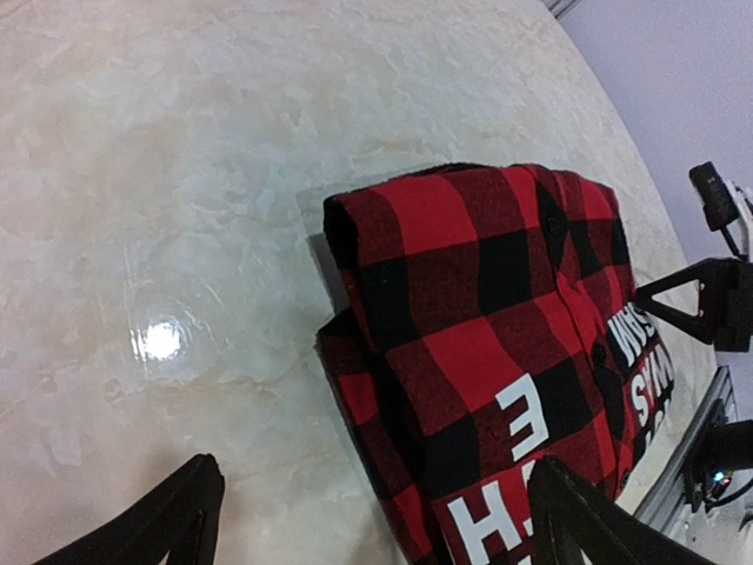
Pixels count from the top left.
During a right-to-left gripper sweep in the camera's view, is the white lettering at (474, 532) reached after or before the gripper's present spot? before
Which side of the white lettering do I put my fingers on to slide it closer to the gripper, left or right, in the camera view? right
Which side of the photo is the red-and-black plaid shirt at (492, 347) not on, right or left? left
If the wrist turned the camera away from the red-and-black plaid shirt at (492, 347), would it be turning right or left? left
